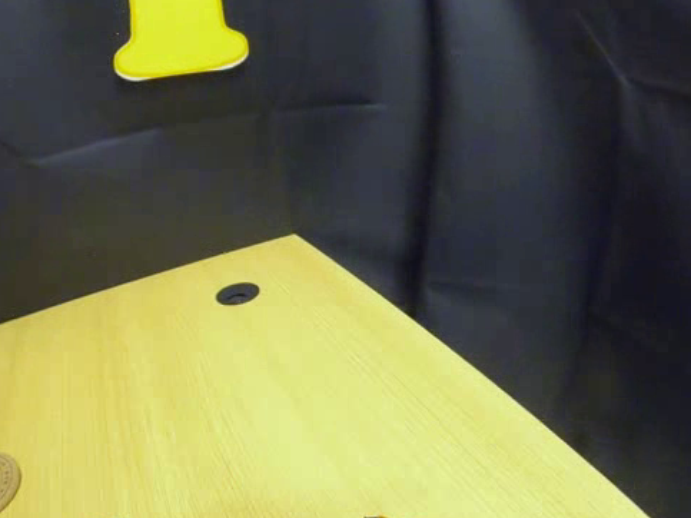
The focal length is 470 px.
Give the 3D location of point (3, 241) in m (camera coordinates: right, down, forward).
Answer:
(-0.422, -0.043, 0.464)

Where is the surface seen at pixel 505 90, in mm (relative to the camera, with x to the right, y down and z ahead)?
(231, -263, 569)

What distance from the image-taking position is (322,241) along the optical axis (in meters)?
0.716

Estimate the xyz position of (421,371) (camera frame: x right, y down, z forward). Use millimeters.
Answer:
(69, 106, 385)

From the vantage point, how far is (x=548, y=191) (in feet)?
1.958

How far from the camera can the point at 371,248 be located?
0.733m

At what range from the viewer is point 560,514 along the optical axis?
0.764 ft

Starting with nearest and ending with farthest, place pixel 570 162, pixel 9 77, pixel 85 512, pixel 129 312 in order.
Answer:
pixel 85 512
pixel 9 77
pixel 129 312
pixel 570 162

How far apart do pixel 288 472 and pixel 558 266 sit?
0.517 meters

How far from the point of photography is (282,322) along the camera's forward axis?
18.74 inches

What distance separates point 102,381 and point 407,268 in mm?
512

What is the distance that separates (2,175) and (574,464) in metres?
0.653

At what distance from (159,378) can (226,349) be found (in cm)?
7.5

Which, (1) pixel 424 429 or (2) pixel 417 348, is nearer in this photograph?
(1) pixel 424 429

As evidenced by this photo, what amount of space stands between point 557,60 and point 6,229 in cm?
75.8

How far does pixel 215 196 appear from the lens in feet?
1.985

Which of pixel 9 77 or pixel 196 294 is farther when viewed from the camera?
pixel 196 294

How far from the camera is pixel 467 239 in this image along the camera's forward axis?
2.213 feet

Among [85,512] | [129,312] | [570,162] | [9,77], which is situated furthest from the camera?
[570,162]

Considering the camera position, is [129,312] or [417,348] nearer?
[417,348]

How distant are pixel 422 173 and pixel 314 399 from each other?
1.502 feet

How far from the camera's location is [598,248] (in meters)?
0.592

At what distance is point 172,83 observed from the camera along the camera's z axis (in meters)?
0.500
